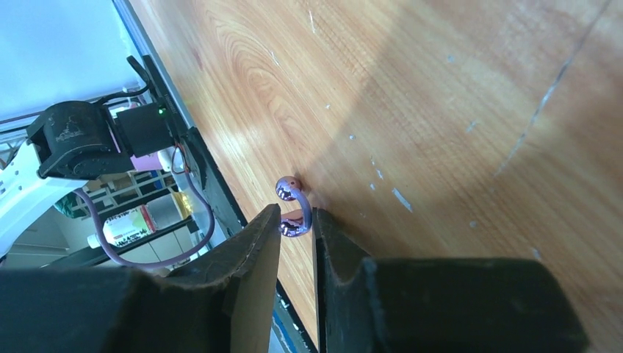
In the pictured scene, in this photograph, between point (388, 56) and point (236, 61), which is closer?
point (388, 56)

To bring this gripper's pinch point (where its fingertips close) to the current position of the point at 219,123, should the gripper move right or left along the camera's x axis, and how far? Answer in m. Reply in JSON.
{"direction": "left", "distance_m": 0.065}

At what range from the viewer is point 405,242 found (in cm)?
10.4

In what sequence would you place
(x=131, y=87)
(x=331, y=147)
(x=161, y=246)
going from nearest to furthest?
(x=331, y=147)
(x=131, y=87)
(x=161, y=246)

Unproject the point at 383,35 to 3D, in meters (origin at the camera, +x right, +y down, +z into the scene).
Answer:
(0.019, -0.035, 0.079)

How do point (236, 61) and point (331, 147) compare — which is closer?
point (331, 147)

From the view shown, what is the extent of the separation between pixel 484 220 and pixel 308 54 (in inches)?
3.02

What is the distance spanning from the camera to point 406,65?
7.7 cm

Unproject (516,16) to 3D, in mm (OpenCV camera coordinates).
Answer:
(36, -27, 53)

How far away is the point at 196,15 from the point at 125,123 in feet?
0.802

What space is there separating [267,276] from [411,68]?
0.268ft

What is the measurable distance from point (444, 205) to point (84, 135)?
0.390m

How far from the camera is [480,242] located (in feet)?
0.257

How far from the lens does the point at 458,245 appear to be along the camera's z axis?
0.085 metres

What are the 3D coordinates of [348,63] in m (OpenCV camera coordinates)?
(0.012, -0.033, 0.094)

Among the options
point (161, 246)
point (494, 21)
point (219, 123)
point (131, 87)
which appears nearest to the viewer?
point (494, 21)

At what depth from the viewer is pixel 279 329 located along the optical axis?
0.361 meters

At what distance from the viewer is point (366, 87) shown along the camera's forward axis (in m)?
0.092

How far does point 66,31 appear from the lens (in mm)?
557

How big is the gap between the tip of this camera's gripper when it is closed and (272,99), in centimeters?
5.5

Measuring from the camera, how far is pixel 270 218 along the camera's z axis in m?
0.126

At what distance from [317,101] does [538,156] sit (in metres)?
0.074

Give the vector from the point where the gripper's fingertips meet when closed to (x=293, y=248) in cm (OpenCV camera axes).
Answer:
(-0.4, 3.2, 6.3)

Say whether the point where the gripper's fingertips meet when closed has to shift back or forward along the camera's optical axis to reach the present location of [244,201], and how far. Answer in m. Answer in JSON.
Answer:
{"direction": "forward", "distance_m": 0.132}

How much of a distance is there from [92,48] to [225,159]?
0.522m

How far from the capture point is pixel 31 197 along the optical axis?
0.370 meters
